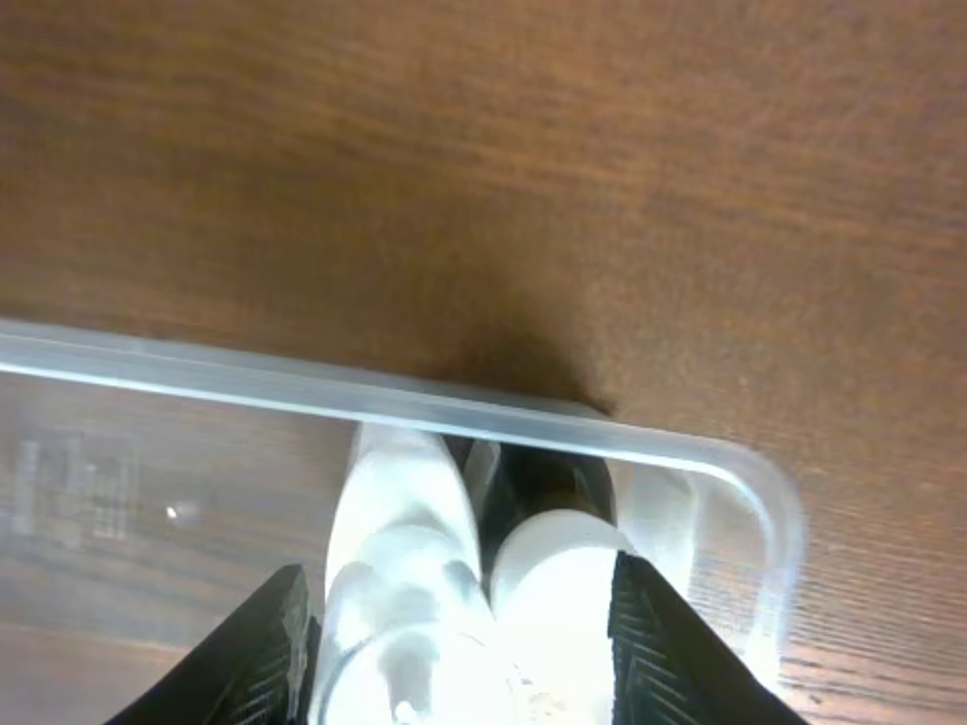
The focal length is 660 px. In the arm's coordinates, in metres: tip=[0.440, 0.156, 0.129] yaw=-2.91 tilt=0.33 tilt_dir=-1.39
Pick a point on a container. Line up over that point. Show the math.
Container: at (65, 481)
Where the gripper would land: (429, 423)
Offset right in the image ≈ -0.130 m
Offset up in the image ≈ -0.022 m
Image right, in the arm's axes = (cos(yaw), sin(yaw)) = (cos(-2.91), sin(-2.91)) = (-0.973, -0.230)
Image up, in the arm's axes = (-sin(yaw), cos(yaw)) = (0.230, -0.973)
Move = offset right × image right + offset up × image up = -0.130 × (-0.973, -0.230) + (-0.022) × (0.230, -0.973) = (0.121, 0.051) m
Target = tip + move = (0.440, 0.156) + (0.121, 0.051) = (0.561, 0.207) m
Distance to move = √(0.121² + 0.051²) = 0.131 m
Lined up before the move (within 0.02 m)? 0.131 ≥ 0.02, so no
